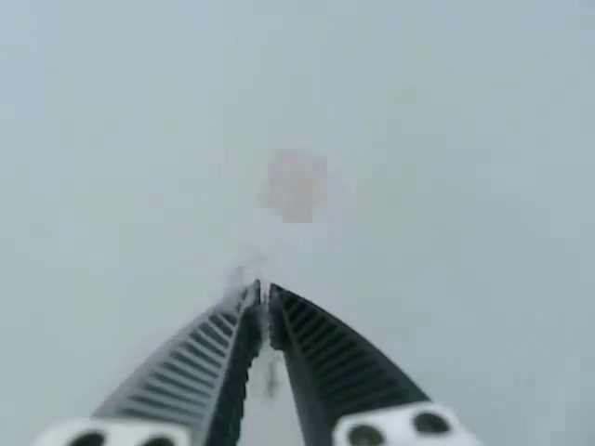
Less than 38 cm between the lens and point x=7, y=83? Yep.
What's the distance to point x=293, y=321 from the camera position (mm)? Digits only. 110
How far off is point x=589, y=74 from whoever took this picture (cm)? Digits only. 31.5
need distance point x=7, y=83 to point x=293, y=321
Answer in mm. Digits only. 232
